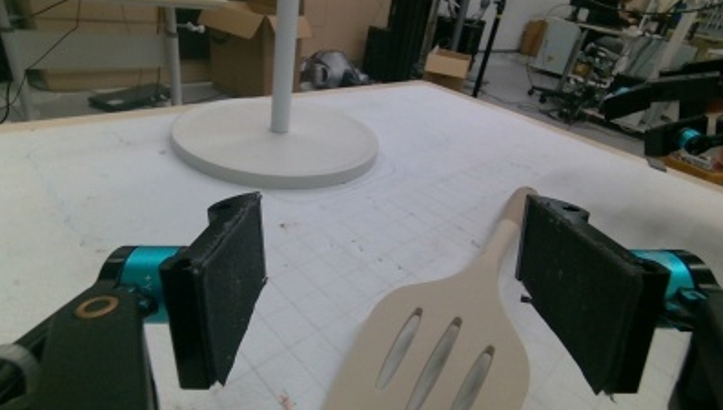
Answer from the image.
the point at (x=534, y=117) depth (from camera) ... 3.038m
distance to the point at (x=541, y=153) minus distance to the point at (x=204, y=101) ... -1.748m
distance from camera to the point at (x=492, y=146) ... 0.500m
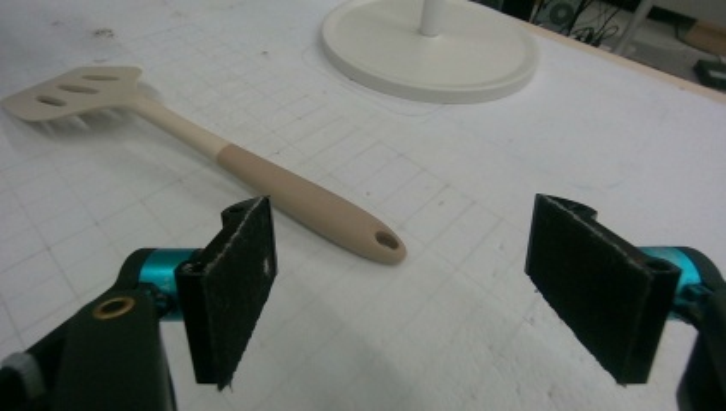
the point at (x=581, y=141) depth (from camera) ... 0.274m
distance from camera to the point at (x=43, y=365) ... 0.059m
